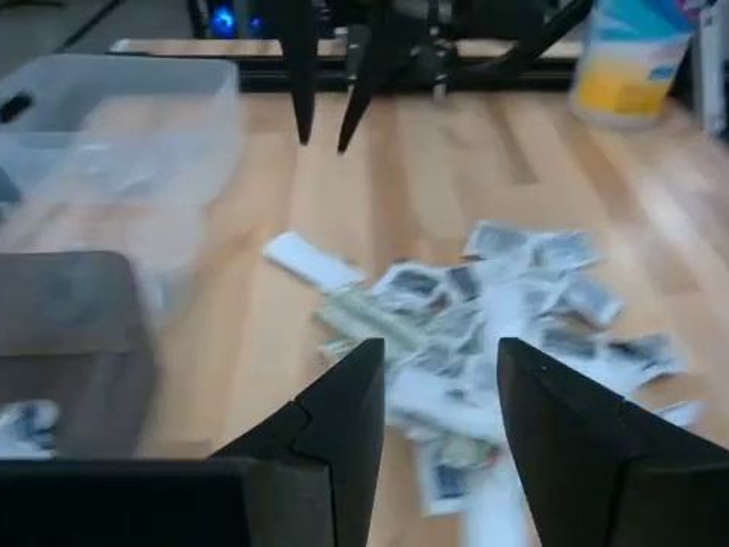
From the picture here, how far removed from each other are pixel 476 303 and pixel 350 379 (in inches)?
11.25

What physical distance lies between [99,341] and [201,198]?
0.17 meters

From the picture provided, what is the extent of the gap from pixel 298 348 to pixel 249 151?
278mm

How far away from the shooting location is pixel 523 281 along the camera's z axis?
1.210 ft

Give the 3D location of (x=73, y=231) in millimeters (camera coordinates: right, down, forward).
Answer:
(-247, -36, 436)

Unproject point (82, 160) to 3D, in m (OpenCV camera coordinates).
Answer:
(-0.240, -0.097, 0.436)

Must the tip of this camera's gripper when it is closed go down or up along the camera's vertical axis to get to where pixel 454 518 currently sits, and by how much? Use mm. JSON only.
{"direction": "down", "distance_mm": 110}

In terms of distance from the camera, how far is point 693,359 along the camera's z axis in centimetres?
32.4

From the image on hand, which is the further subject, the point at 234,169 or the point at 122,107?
the point at 122,107

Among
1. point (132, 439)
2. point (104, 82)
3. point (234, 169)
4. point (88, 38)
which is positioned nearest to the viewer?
point (132, 439)

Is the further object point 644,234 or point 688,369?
point 644,234

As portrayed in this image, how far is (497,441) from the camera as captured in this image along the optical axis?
0.27m

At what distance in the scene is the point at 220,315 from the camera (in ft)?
1.20

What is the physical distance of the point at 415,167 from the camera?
0.51 m

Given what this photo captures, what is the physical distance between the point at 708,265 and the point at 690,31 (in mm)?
270

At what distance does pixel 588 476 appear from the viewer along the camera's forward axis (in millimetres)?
65

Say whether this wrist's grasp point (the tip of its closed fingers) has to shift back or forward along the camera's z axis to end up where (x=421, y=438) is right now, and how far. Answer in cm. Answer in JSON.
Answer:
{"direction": "forward", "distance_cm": 17.1}

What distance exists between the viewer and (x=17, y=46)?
3.06m

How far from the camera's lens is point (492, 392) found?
0.929 ft

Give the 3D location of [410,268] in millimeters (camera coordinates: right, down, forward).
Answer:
(37, -4, 389)

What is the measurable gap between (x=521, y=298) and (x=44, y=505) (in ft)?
1.14

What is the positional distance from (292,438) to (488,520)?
228 millimetres

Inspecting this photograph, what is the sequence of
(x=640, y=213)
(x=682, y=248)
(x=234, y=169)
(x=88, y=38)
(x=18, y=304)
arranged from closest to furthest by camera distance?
(x=18, y=304), (x=682, y=248), (x=640, y=213), (x=234, y=169), (x=88, y=38)

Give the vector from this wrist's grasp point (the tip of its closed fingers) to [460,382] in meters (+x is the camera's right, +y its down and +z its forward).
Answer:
(0.040, 0.045, 0.182)

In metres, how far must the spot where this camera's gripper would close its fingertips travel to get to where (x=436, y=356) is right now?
0.22

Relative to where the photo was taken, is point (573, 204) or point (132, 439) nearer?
point (132, 439)

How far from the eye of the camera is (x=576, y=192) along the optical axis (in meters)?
0.47
